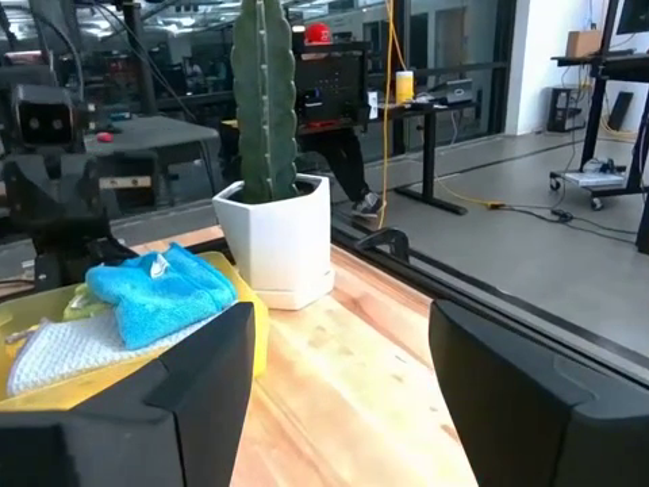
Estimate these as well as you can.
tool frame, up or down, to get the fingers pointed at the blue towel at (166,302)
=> down
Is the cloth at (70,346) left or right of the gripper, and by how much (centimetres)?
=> 21.7 left
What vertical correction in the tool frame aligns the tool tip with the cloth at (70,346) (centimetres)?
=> 16.4 down
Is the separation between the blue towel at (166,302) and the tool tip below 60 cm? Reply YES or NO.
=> YES
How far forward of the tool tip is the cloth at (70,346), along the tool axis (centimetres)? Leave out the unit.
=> 23.1
